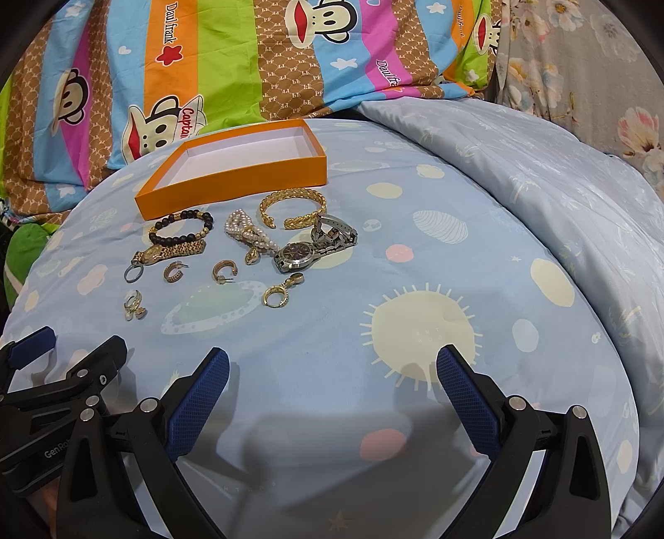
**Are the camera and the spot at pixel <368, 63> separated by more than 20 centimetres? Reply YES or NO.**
YES

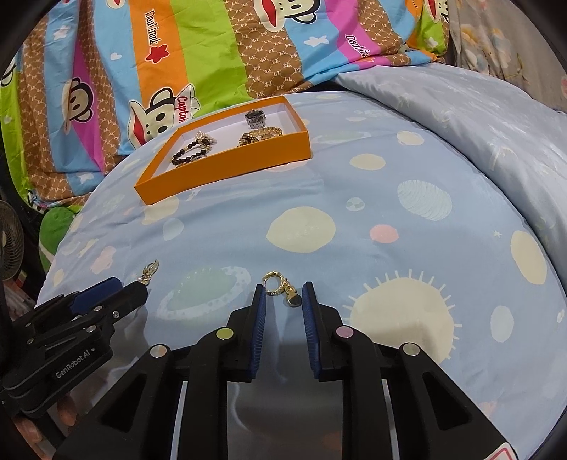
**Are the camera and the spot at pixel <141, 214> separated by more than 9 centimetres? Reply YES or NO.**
YES

